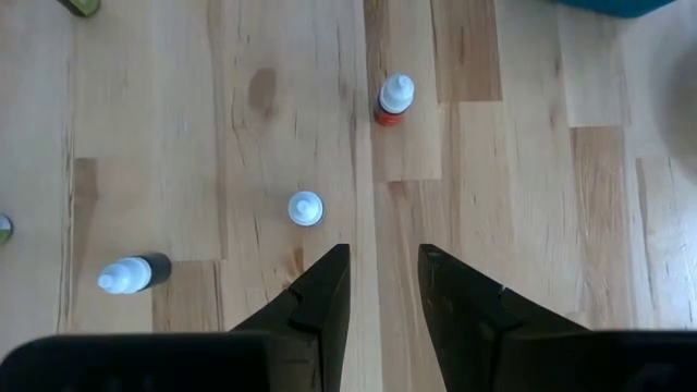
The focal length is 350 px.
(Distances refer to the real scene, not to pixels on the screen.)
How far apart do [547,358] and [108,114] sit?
249mm

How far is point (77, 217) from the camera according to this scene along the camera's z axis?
0.20 metres

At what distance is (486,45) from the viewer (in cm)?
23.1

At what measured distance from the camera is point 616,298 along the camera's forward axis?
226mm

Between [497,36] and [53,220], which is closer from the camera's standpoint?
[53,220]

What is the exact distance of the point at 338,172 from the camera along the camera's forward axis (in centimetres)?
21.9

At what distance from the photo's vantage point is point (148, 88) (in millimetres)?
213

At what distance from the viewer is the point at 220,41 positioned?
0.22 m

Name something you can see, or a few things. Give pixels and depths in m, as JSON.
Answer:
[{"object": "red-bodied bottle", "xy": [394, 100], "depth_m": 0.185}, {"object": "upright bottle", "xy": [307, 207], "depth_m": 0.175}]

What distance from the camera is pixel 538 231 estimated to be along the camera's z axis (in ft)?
0.74

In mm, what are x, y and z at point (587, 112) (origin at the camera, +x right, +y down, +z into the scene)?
(154, -56, 233)

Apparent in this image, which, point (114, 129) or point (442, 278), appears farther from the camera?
point (114, 129)

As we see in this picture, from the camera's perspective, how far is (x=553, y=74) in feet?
0.77

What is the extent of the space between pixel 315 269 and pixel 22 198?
219mm

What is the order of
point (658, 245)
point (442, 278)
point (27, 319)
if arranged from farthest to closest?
point (658, 245) → point (27, 319) → point (442, 278)

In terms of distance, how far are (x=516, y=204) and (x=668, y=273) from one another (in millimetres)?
112

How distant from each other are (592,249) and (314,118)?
0.20 meters

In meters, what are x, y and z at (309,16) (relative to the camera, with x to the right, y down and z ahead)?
(-0.029, -0.115, 0.224)
